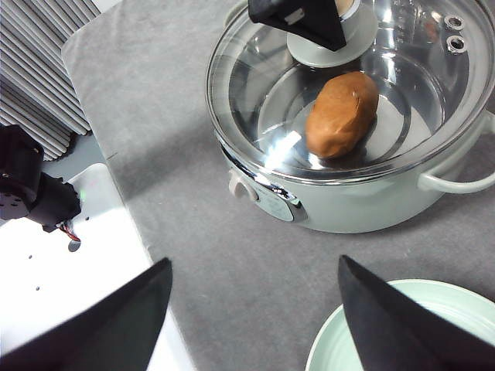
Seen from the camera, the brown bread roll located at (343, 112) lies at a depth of 319 mm.
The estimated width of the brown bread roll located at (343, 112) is 56 mm.
